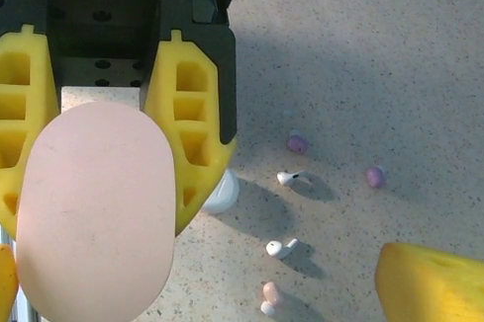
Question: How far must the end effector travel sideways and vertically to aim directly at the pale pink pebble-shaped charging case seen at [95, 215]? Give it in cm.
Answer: Go 2.5 centimeters to the left and 0.7 centimeters up.

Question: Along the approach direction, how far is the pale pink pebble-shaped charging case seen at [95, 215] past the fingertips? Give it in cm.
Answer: I'd say 0.9 centimeters.

